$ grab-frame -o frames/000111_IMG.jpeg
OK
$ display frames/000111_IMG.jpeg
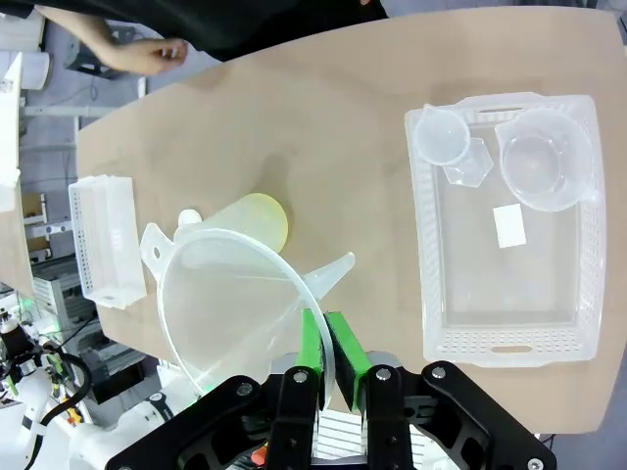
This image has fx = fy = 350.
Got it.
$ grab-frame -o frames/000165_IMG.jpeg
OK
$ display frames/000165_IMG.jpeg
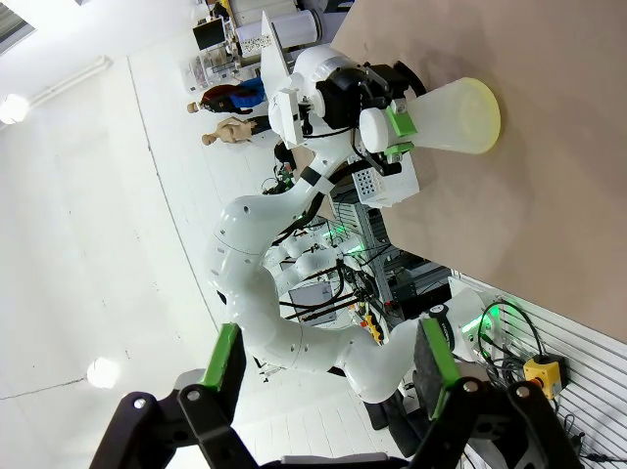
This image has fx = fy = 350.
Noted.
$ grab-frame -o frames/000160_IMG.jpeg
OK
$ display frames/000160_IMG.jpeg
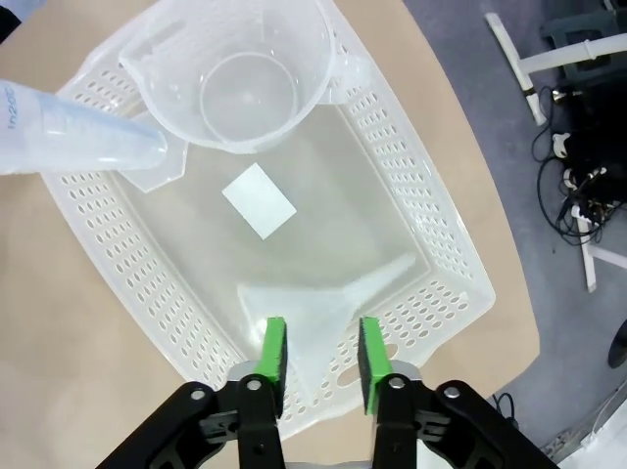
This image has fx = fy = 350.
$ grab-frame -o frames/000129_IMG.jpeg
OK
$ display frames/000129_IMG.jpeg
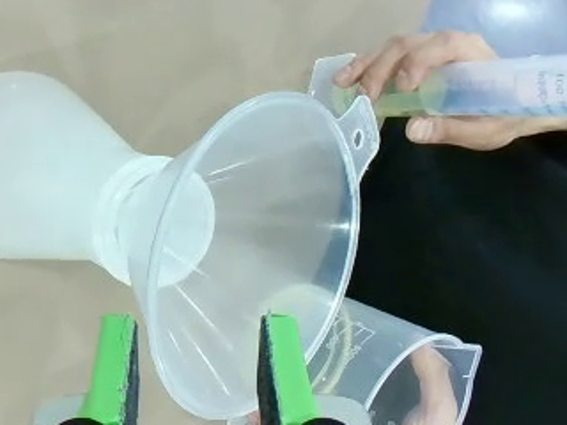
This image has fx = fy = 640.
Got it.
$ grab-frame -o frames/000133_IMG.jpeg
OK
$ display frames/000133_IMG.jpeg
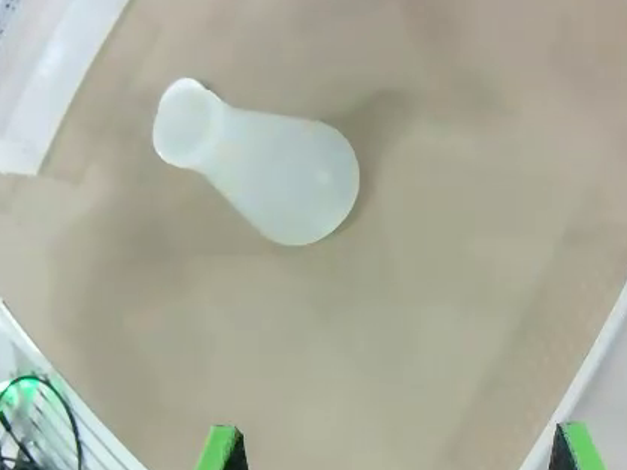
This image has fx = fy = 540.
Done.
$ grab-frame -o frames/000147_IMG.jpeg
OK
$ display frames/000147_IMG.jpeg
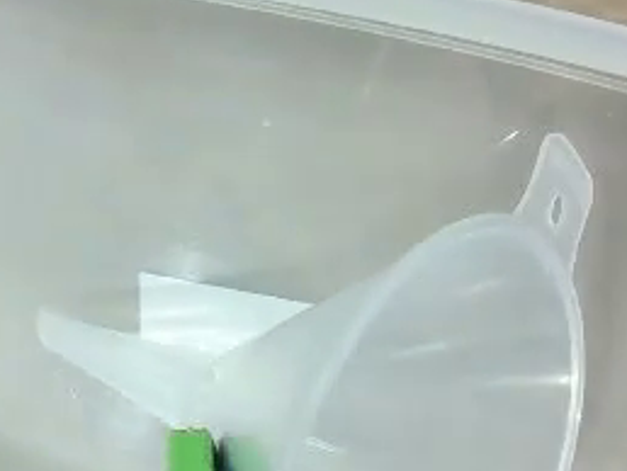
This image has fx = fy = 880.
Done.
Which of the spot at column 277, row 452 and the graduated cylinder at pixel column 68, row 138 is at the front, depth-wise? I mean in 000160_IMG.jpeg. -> the spot at column 277, row 452
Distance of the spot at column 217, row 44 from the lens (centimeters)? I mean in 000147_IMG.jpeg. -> 20.7 cm
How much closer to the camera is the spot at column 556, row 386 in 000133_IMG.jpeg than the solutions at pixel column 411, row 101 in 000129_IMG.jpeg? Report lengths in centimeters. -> 9.9 cm
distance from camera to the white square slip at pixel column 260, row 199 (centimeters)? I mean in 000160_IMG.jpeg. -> 27.2 cm
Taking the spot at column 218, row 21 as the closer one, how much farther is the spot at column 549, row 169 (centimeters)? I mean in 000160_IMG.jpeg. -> 97.8 cm
